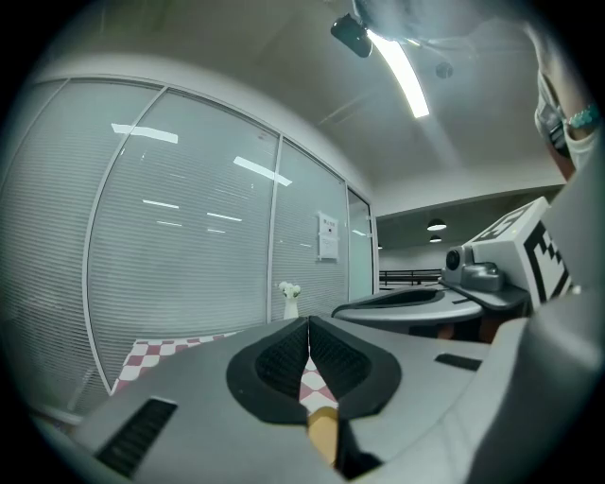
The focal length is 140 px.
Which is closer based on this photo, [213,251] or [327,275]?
[213,251]

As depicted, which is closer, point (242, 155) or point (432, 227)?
point (242, 155)

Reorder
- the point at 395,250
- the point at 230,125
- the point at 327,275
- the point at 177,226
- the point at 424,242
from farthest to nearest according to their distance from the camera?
1. the point at 395,250
2. the point at 424,242
3. the point at 327,275
4. the point at 230,125
5. the point at 177,226

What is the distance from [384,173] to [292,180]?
2.378 metres

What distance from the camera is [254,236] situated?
92.8cm

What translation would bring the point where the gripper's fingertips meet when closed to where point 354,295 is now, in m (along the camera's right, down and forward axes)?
(0.657, 0.646, 1.671)

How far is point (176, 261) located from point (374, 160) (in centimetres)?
355.9

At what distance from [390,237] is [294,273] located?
5.966m

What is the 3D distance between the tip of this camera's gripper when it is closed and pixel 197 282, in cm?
82.0

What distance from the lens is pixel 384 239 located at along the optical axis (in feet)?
19.346

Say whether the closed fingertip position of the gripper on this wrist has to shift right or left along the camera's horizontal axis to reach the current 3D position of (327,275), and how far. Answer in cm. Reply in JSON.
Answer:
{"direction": "right", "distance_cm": 22.8}

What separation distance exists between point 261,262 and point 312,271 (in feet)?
1.650

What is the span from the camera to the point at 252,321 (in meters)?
0.833

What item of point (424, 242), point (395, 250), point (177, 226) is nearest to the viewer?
point (177, 226)

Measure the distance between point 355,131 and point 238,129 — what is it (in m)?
2.023

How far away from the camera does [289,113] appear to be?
1.285 m

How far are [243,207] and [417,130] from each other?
2.994 meters

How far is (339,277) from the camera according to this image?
1549mm

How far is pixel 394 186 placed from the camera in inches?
92.84

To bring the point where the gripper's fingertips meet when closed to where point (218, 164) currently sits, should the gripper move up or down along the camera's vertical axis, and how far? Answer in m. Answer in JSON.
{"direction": "up", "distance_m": 0.577}

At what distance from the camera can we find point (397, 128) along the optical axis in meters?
1.756

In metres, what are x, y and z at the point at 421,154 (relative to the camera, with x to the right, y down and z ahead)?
(2.245, -1.705, 2.011)

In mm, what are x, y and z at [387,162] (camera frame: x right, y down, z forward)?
(1747, -1712, 2519)

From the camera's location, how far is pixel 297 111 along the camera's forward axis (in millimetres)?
1379

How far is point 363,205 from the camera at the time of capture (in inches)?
92.29

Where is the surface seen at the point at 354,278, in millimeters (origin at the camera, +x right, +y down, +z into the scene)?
(684, 477, 1830)

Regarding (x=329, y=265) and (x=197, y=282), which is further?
(x=329, y=265)
